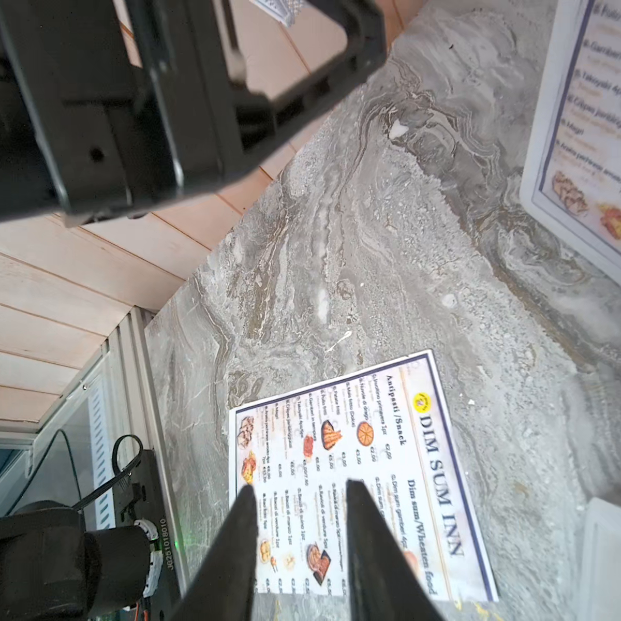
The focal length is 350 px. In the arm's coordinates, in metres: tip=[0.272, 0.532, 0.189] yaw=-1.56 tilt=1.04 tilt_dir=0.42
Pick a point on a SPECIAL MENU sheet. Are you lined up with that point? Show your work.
SPECIAL MENU sheet: pixel (365, 425)
Where the gripper would land if lowered straight down: (456, 494)
Gap right in the picture ≈ -0.060 m
Gap up in the picture ≈ 0.044 m
Picture right, in the arm's axes = (cos(yaw), sin(yaw)) = (cos(-1.56), sin(-1.56)) = (0.011, -1.000)
Picture up, in the arm's axes = (-sin(yaw), cos(yaw)) = (1.000, 0.011)
Move = gap right × picture right + gap up × picture up = -0.060 × (0.011, -1.000) + 0.044 × (1.000, 0.011) = (0.043, 0.060) m
New position = tip + move = (0.272, 0.532) + (0.043, 0.060) = (0.315, 0.592) m
Length of the move = √(0.043² + 0.060²) = 0.074 m
Lined up (within 0.02 m)? 0.074 ≥ 0.02, so no
